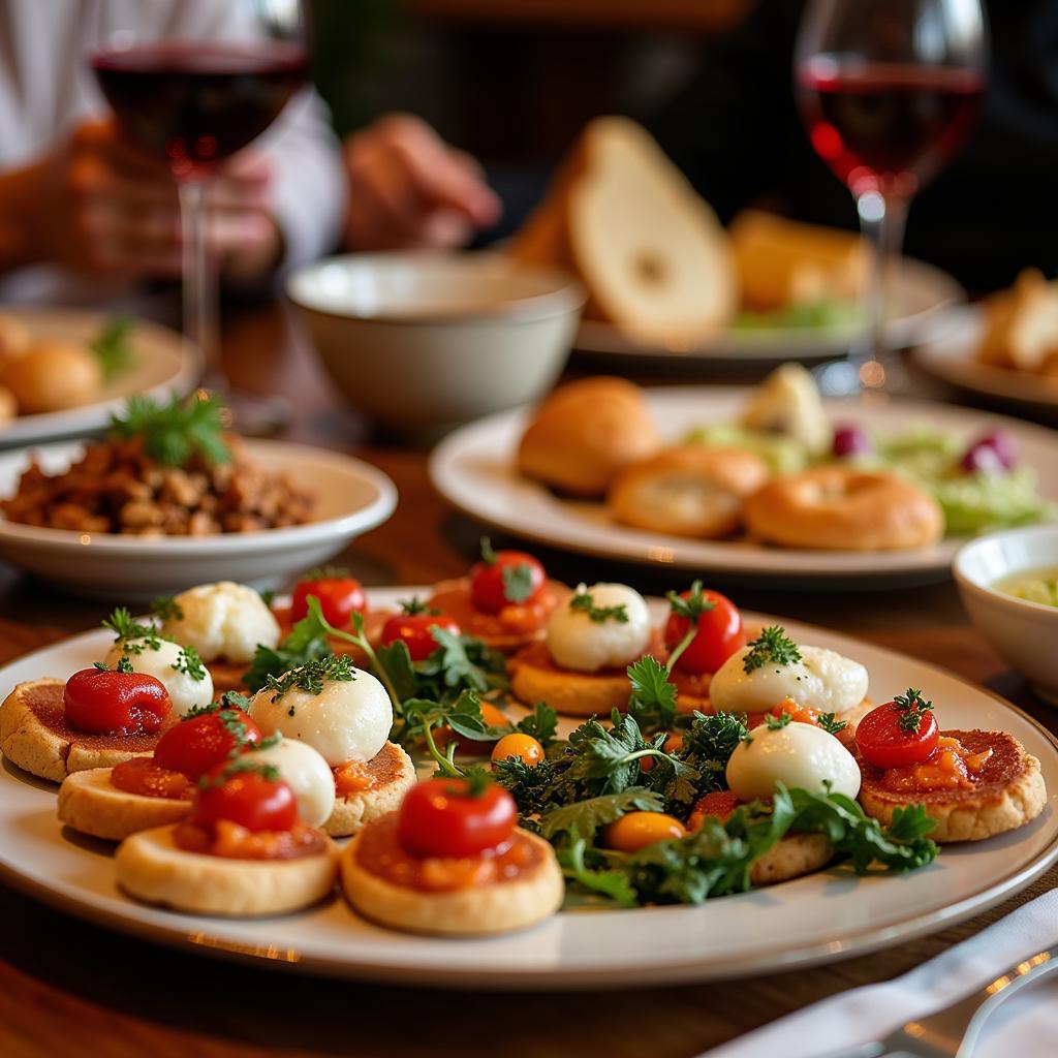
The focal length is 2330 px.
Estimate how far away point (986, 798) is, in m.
0.657
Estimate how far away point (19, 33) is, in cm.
165.5
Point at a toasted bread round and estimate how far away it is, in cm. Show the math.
Position in the image: (458, 901)
Edge pixels: (348, 899), (562, 897)
Size in the image = √((562 − 348)² + (899 − 897)²) = 214 px
Actual size ≈ 5.5 cm
Distance from the camera = focal length × actual size ÷ size in the image = 2330 × 5.5 ÷ 214 = 59.9 cm
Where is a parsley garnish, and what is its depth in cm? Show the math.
Position in the image: (175, 429)
Edge pixels: (111, 419), (222, 436)
Size in the image = √((222 − 111)² + (436 − 419)²) = 112 px
Actual size ≈ 4.3 cm
Distance from the camera = focal length × actual size ÷ size in the image = 2330 × 4.3 ÷ 112 = 89.5 cm
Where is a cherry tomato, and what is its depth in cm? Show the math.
Position in the image: (455, 818)
Edge pixels: (399, 821), (517, 814)
Size in the image = √((517 − 399)² + (821 − 814)²) = 118 px
Actual size ≈ 3.1 cm
Distance from the camera = focal length × actual size ÷ size in the image = 2330 × 3.1 ÷ 118 = 61.2 cm
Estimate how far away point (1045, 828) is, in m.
0.660
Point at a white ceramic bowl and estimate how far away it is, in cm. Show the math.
Position in the image: (437, 334)
Edge pixels: (306, 322), (570, 340)
Size in the image = √((570 − 306)² + (340 − 322)²) = 265 px
Actual size ≈ 13.0 cm
Distance from the camera = focal length × actual size ÷ size in the image = 2330 × 13.0 ÷ 265 = 114.3 cm
